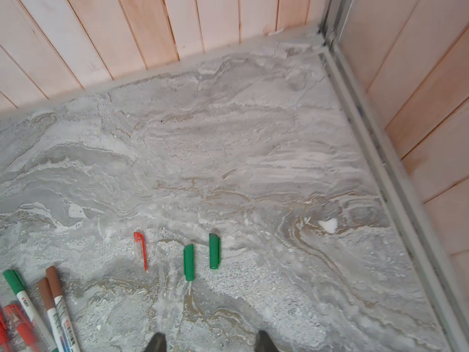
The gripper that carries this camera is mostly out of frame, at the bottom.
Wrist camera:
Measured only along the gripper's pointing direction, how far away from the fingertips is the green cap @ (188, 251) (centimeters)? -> Looks like 18.9 centimeters.
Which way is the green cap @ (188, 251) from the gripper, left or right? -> Left for the green cap @ (188, 251).
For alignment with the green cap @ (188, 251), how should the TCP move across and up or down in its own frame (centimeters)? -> The gripper should go 2.3 centimeters left and 9.7 centimeters down.
